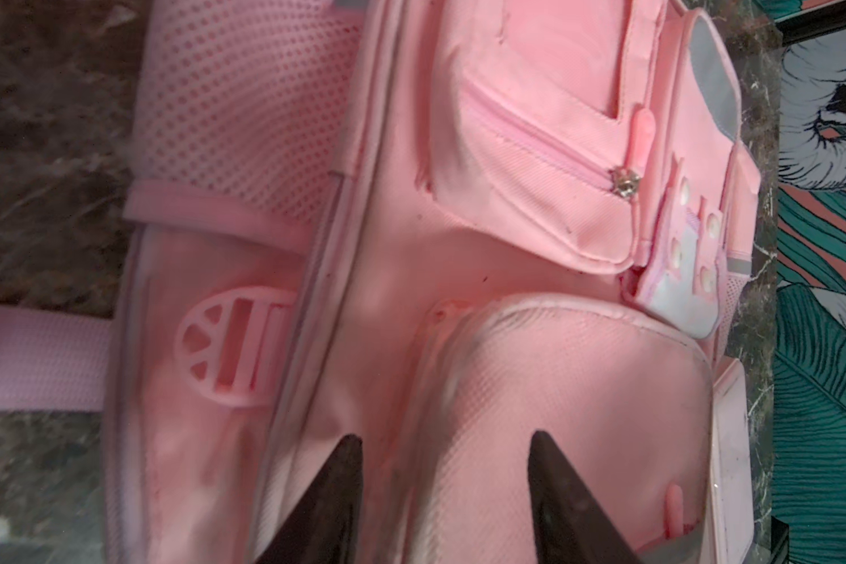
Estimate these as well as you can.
Which way the grey reflective strip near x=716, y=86 moves to reach the bag near x=564, y=256, left or right in the image: left.
The answer for where the bag near x=564, y=256 is vertically in the image relative to the grey reflective strip is down.
toward the bag near x=564, y=256, the camera-relative depth direction for the grey reflective strip: closer
